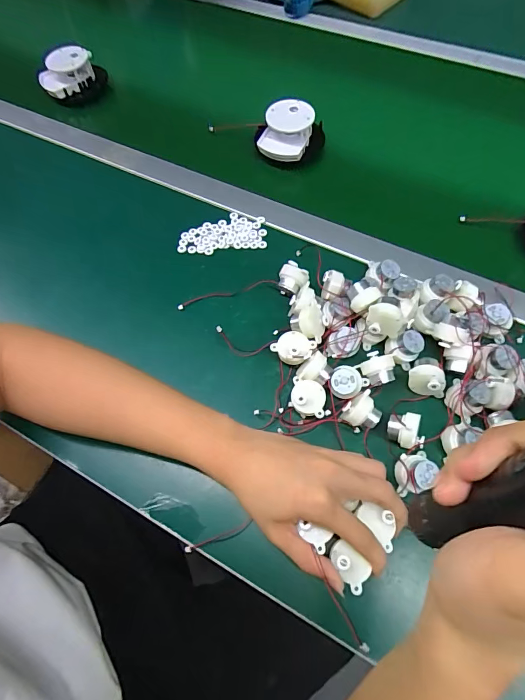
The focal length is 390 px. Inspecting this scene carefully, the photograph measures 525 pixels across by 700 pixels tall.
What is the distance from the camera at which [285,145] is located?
523 millimetres

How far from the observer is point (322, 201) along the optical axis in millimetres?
553

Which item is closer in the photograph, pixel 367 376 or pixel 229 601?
pixel 367 376

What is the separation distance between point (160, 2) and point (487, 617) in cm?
108.7

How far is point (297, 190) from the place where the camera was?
56.4cm

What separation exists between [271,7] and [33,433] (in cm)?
84.2

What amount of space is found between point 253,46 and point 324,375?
698 mm

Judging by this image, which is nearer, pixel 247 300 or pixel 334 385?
pixel 334 385

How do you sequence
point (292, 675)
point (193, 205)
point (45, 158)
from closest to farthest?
1. point (292, 675)
2. point (193, 205)
3. point (45, 158)

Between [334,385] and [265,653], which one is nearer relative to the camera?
[334,385]

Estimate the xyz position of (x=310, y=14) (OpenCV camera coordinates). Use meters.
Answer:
(0.088, -0.615, 0.706)

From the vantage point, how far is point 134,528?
0.48 meters

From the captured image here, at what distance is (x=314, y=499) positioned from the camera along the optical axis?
0.29 m

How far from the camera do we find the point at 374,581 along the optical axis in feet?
1.13

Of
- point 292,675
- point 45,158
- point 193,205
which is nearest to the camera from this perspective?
point 292,675

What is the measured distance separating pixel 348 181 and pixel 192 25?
1.856 ft

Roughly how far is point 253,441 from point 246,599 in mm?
235

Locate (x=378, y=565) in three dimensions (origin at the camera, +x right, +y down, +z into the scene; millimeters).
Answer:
(89, 166, 297)

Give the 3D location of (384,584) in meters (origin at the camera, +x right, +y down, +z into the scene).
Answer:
(0.108, 0.208, 0.341)

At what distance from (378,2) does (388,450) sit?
83.8 cm

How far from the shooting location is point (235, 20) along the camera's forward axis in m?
0.76

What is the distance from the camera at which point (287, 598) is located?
12.58 inches

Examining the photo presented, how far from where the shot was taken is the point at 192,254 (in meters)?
0.47
